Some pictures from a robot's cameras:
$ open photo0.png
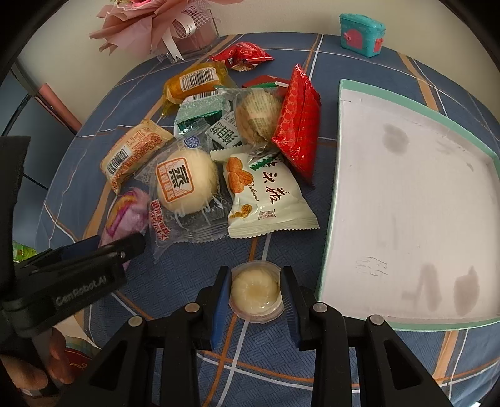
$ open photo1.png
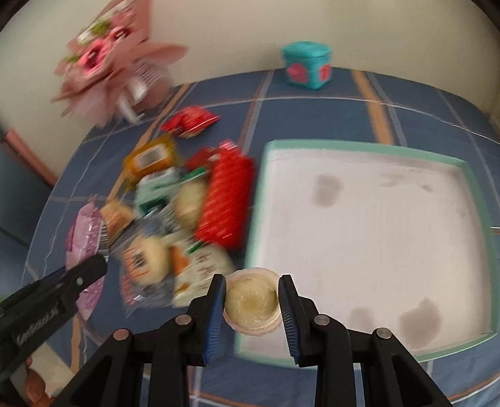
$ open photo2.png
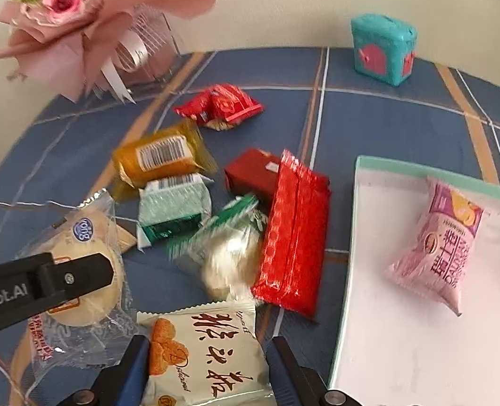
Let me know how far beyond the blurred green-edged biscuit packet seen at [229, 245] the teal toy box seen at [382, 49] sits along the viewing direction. Along the optical axis, the teal toy box seen at [382, 49] is offset behind the blurred green-edged biscuit packet seen at [229, 245] by 13 centimeters.
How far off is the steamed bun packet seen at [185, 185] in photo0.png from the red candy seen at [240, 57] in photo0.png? Measured point to point, the red candy seen at [240, 57] in photo0.png and the steamed bun packet seen at [185, 185] in photo0.png are 22 centimeters apart.
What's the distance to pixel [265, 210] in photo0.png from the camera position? Along the camera's viewing axis, pixel [265, 210] in photo0.png is 13 centimeters out.
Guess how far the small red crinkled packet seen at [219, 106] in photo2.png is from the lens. The small red crinkled packet seen at [219, 106] in photo2.png is at a depth of 29 centimeters.
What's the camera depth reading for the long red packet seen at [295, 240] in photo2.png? Seen from the camera, the long red packet seen at [295, 240] in photo2.png lies at a depth of 20 centimeters.
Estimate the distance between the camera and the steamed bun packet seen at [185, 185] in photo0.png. From where the picture was taken, the steamed bun packet seen at [185, 185] in photo0.png is about 13 centimeters away.
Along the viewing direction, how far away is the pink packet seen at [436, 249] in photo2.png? The distance from the camera to the pink packet seen at [436, 249] in photo2.png is 17 centimeters.
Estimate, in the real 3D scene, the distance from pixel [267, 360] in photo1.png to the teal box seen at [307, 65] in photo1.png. In the real scene, pixel [267, 360] in photo1.png and the teal box seen at [307, 65] in photo1.png are separated by 43 centimeters, point to point.
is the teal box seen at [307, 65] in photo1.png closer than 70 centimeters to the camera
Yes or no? Yes.
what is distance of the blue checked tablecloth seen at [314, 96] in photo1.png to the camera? The distance between the lens and the blue checked tablecloth seen at [314, 96] in photo1.png is 33 centimeters.
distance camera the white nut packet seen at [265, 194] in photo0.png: The distance between the lens and the white nut packet seen at [265, 194] in photo0.png is 13 centimeters.
